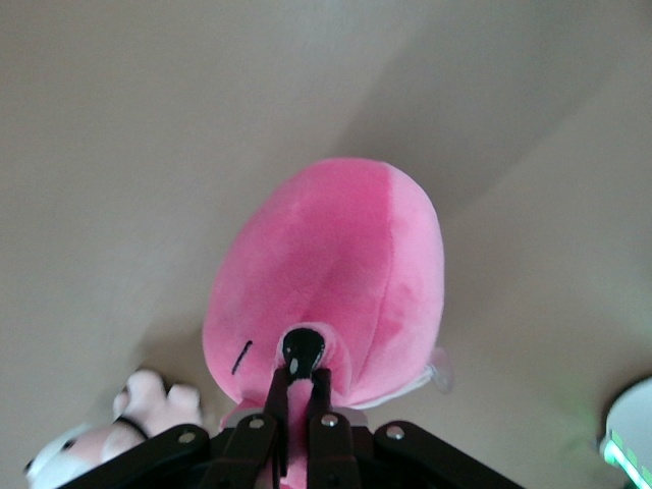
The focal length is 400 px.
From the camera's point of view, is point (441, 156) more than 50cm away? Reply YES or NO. NO
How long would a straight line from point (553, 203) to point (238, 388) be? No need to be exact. About 38cm
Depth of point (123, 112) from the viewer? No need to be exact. About 39cm
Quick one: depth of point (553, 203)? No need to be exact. About 41cm
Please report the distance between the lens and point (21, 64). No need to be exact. About 37cm
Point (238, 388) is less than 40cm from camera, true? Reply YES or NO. YES
